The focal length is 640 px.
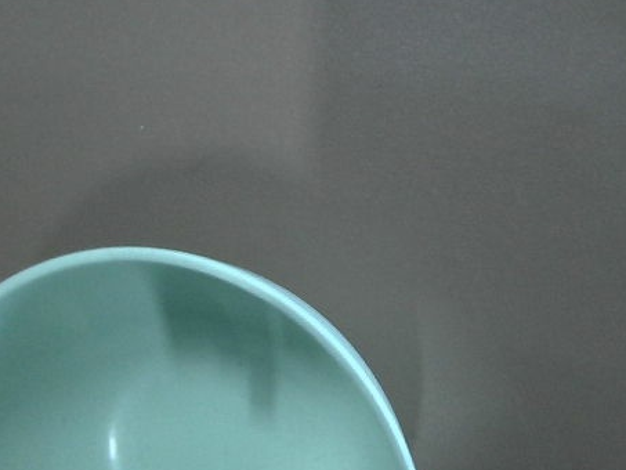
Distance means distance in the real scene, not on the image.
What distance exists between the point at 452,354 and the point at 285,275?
5.7cm

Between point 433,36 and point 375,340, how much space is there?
0.309ft

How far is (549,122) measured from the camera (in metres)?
0.182

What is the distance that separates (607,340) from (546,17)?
9.6cm

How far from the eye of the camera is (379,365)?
198 mm

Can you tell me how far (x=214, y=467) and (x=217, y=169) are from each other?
0.301ft

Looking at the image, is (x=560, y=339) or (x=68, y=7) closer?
(x=560, y=339)

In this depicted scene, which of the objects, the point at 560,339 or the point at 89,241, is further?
the point at 89,241

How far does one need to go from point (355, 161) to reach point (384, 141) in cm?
1.1

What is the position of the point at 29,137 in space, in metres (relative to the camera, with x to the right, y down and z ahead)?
(-0.094, -0.033, 0.218)

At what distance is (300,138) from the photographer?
19.8 cm

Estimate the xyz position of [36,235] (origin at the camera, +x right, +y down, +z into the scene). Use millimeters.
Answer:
(-92, 0, 220)

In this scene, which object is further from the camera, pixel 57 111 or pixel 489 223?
pixel 57 111

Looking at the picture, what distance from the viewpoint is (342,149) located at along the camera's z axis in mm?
196

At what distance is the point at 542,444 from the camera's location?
0.622ft

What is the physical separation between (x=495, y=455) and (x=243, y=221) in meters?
0.105

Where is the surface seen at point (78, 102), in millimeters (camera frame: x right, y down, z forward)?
(-77, -44, 213)

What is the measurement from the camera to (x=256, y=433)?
7.76 inches

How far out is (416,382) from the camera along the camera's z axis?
0.644 ft

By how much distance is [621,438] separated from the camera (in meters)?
0.184

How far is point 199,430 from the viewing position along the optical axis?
0.658 ft
